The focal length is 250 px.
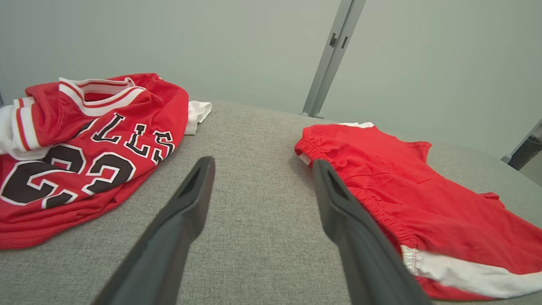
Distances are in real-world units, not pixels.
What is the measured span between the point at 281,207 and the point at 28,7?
81.3cm

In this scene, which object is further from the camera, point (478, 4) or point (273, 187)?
point (478, 4)

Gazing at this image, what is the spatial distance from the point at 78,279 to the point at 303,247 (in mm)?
179

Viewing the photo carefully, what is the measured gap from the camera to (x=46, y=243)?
16.7 centimetres

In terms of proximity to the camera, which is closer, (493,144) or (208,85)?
(208,85)

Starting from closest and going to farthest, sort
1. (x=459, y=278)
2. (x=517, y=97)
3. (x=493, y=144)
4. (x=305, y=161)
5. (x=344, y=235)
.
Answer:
(x=344, y=235) < (x=459, y=278) < (x=305, y=161) < (x=517, y=97) < (x=493, y=144)

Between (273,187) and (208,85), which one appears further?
(208,85)

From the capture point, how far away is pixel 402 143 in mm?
467

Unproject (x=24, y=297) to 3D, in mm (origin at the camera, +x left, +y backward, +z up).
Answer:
(160, -140, -95)

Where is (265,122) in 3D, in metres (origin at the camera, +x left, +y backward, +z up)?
(0.009, -0.412, 0.051)

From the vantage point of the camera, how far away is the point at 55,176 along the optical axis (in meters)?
0.188

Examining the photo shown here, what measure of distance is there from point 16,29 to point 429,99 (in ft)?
4.171

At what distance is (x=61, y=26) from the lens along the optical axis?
588mm

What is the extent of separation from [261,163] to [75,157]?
19.4cm

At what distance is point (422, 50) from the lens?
0.774 meters

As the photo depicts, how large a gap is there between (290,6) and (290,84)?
0.216 m

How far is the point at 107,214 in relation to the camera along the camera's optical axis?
19.9 centimetres

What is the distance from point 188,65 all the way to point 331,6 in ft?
1.404

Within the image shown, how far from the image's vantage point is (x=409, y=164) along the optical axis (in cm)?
39.8

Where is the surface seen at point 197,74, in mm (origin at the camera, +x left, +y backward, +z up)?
(219, -713, 230)

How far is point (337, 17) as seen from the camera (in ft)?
2.246

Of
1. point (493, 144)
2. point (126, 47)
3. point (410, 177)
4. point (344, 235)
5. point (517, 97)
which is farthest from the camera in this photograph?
point (493, 144)

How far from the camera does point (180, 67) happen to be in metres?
0.694
